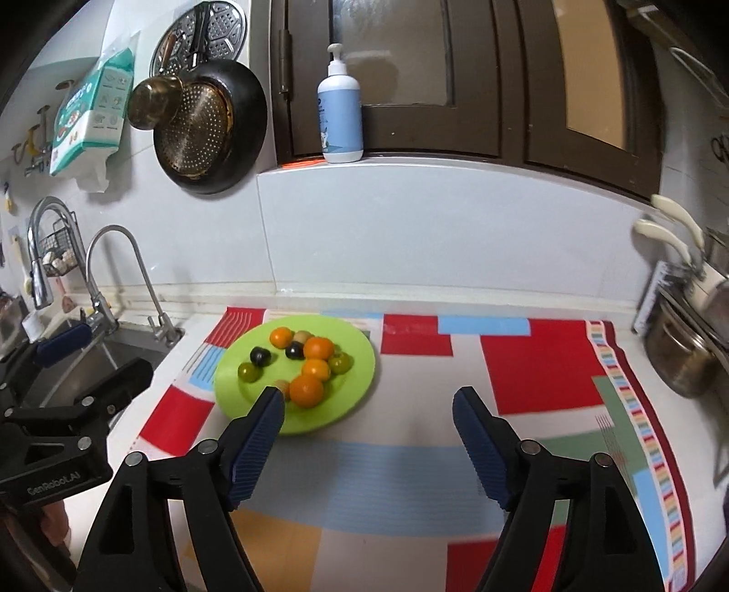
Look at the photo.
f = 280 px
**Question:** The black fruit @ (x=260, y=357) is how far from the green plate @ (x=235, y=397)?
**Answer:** Best guess: 68mm.

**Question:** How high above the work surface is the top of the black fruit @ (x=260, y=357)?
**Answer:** Its top is 28mm up.

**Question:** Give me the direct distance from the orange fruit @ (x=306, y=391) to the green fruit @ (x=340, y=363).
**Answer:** The distance is about 64mm.

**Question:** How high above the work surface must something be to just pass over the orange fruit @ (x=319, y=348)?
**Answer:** It reaches 39mm.

